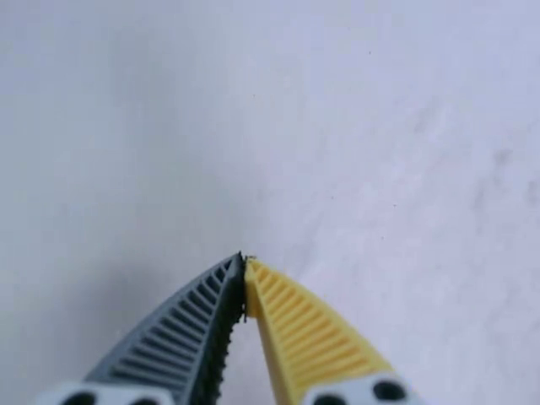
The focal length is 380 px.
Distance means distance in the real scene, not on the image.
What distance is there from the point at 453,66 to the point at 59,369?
25.3 cm

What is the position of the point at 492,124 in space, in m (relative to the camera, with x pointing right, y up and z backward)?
(0.119, 0.043, -0.206)

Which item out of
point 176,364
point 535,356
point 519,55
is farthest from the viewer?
point 519,55

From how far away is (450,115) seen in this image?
208mm

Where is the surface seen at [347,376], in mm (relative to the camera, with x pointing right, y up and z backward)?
(16, -37, -82)

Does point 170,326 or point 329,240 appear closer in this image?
point 170,326

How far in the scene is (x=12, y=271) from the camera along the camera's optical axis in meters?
0.18

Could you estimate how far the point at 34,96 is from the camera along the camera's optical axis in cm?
21.3

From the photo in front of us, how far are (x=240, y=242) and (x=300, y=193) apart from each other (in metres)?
0.04

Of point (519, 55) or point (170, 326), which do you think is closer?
point (170, 326)

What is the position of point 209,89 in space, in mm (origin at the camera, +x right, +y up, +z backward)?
(-35, 65, -215)

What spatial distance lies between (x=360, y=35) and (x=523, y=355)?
187 mm

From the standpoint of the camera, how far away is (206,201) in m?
0.19

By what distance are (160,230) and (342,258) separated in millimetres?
89

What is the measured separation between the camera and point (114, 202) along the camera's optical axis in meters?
0.19

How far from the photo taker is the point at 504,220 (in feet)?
0.62

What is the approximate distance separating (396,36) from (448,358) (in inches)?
6.95

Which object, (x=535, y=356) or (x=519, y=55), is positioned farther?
(x=519, y=55)

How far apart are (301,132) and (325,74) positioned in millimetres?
40

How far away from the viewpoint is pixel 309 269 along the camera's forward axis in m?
0.18

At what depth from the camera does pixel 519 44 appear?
22.4 cm

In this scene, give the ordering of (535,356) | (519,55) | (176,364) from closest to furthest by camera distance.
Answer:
1. (176,364)
2. (535,356)
3. (519,55)

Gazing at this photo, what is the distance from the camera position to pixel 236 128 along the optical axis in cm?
20.6
